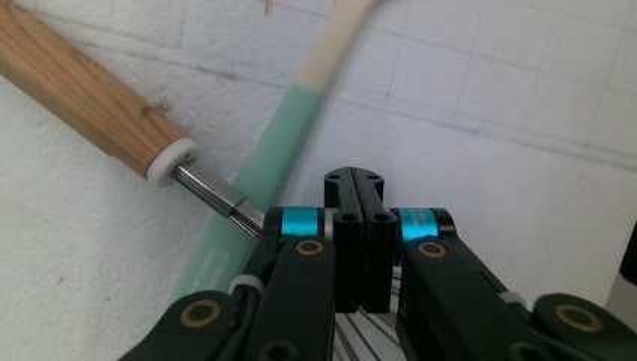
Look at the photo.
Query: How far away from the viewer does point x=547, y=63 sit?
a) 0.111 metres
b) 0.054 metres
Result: a
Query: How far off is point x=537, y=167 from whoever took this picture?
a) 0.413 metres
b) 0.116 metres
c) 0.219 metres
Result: b
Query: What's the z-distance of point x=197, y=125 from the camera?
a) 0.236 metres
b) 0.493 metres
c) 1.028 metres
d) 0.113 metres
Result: d
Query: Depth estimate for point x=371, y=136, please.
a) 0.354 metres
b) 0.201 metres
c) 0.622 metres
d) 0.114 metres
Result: d
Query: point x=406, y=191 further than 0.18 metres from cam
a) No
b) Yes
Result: a
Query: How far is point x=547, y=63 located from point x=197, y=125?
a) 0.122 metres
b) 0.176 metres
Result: a
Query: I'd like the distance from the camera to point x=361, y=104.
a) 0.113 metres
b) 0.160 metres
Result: a
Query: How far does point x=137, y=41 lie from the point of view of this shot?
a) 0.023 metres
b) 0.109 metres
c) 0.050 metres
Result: b
